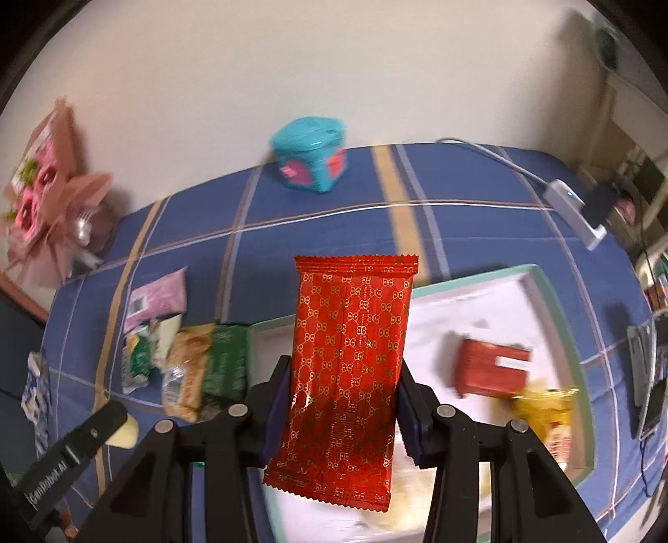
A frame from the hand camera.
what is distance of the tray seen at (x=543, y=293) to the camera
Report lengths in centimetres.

20.3 cm

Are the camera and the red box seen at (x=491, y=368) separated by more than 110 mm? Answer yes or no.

yes

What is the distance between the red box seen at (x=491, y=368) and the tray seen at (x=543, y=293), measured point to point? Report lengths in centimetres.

11.0 cm

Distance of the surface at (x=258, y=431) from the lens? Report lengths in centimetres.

7.3 cm

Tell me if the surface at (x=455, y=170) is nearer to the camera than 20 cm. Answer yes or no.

no

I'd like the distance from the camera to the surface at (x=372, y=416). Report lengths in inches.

4.0 in

